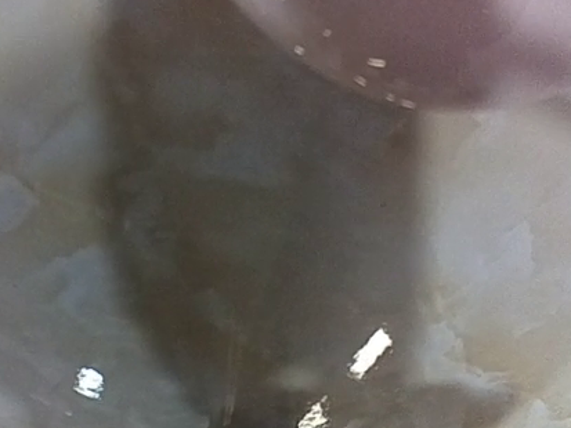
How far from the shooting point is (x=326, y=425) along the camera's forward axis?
0.088 m

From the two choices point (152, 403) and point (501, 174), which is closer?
point (501, 174)

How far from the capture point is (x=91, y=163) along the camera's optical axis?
60 millimetres

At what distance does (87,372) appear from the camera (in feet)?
0.260

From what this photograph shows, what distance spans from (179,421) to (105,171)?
0.054 meters

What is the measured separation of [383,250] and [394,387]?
0.031 metres

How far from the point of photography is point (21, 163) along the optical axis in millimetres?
59

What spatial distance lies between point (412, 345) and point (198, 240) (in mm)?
41

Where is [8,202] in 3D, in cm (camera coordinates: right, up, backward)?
(-4.1, 0.2, -6.2)

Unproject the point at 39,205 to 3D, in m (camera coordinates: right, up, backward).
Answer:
(-0.036, 0.002, -0.063)

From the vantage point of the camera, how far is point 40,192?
2.43 inches

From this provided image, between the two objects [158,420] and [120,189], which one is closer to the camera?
[120,189]

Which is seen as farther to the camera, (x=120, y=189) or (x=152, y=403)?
(x=152, y=403)

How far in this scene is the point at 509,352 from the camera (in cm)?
8.0

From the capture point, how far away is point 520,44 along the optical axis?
0.178 ft

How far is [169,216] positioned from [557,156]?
2.26 inches

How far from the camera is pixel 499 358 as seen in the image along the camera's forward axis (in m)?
0.081

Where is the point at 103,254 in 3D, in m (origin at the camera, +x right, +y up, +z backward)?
(-0.027, -0.006, -0.067)

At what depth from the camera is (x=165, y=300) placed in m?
0.072

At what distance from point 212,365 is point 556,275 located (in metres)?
0.062
